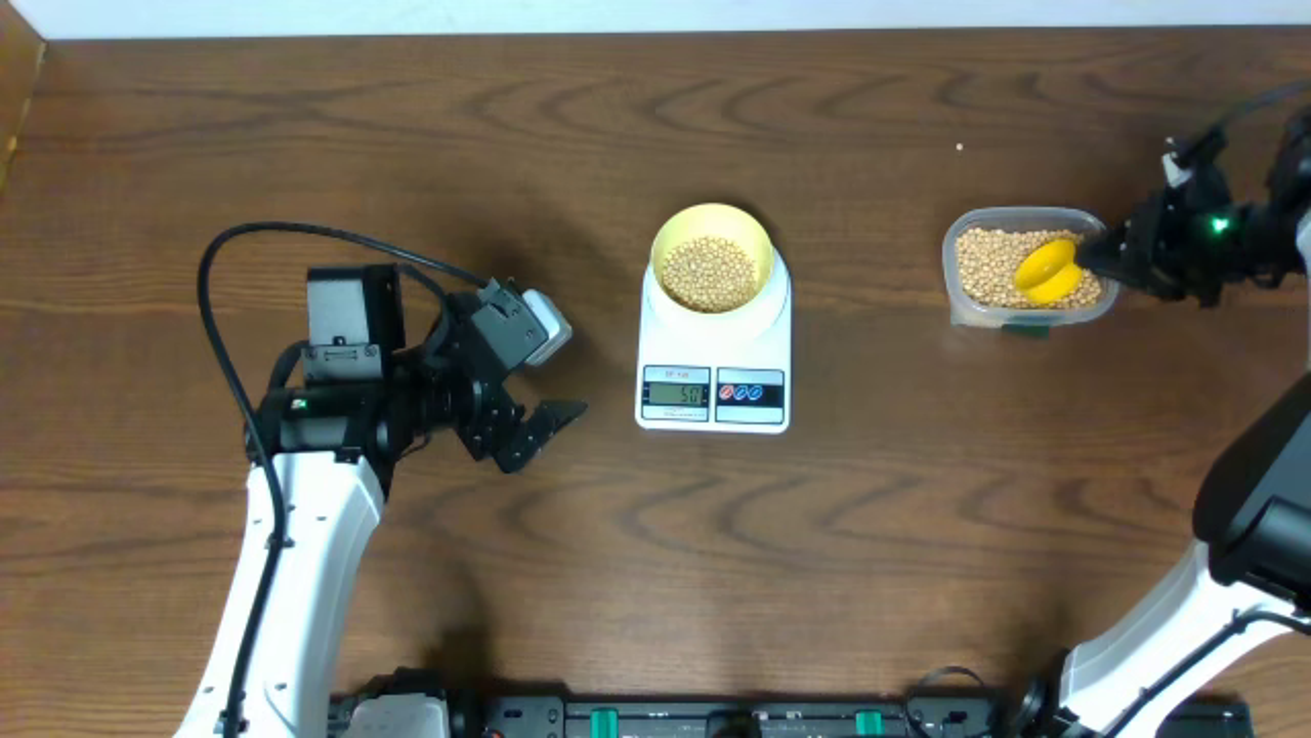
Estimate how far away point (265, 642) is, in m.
0.449
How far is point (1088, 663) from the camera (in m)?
0.664
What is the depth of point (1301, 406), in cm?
47.7
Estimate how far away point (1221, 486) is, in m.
0.530
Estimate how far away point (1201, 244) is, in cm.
72.1
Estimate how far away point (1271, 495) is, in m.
0.488
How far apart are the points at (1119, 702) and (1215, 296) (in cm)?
34.9
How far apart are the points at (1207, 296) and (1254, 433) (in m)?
0.290
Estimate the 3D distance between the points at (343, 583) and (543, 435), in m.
0.218
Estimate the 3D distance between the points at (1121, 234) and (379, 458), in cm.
63.9
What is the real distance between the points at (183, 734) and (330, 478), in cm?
14.4
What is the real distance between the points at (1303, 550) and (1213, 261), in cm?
29.9
